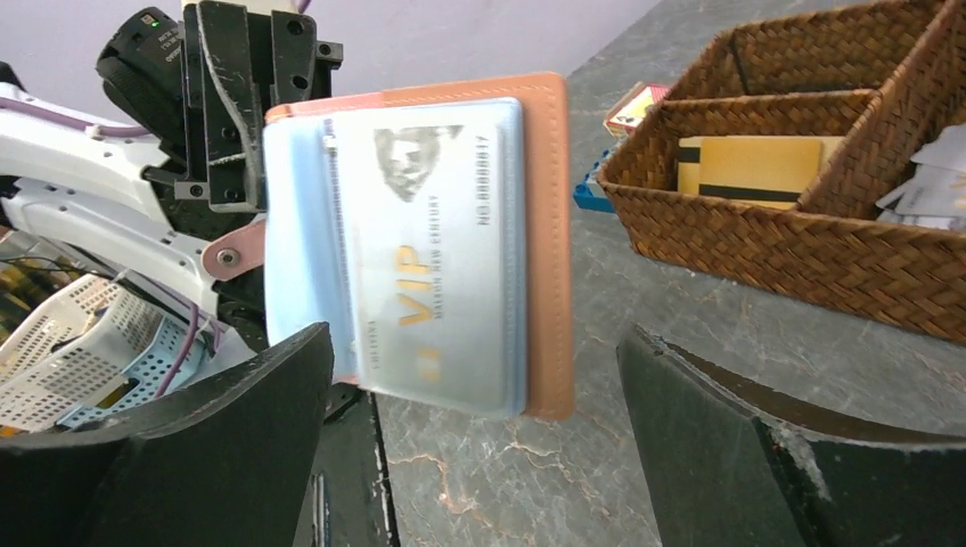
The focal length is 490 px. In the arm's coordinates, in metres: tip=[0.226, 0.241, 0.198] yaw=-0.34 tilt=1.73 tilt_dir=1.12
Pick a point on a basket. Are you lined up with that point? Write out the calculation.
Basket: pixel (879, 270)
Where the gripper would land if lowered straight down: (475, 330)
Gap right in the picture ≈ 0.144 m
Gap up in the picture ≈ 0.079 m
Picture right, in the arm's axes = (cos(yaw), sin(yaw)) = (cos(-0.34), sin(-0.34)) = (0.943, -0.333)
Picture up, in the arm's axes = (-sin(yaw), cos(yaw)) = (0.333, 0.943)
Move = gap right × picture right + gap up × picture up = 0.144 × (0.943, -0.333) + 0.079 × (0.333, 0.943) = (0.162, 0.027) m
Goal = tip + move = (0.226, 0.241) + (0.162, 0.027) = (0.388, 0.268) m
Length of the move = √(0.162² + 0.027²) = 0.164 m
Lined up (within 0.02 m)? 0.164 ≥ 0.02, so no
